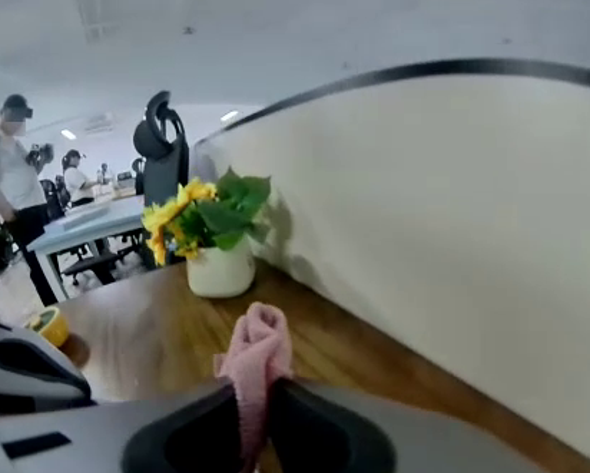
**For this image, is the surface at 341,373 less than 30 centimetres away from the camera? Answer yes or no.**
yes

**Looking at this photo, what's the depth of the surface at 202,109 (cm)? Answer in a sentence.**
From the lens, the surface at 202,109 is about 359.0 centimetres away.

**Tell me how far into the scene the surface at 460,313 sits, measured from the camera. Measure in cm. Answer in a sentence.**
The distance between the lens and the surface at 460,313 is 16.8 centimetres.

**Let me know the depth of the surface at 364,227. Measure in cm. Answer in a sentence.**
As far as I can tell, the surface at 364,227 is 24.0 centimetres from the camera.

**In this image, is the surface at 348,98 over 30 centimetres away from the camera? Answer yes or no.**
no

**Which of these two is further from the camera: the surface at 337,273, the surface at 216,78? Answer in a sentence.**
Between the surface at 337,273 and the surface at 216,78, the more distant from the lens is the surface at 216,78.

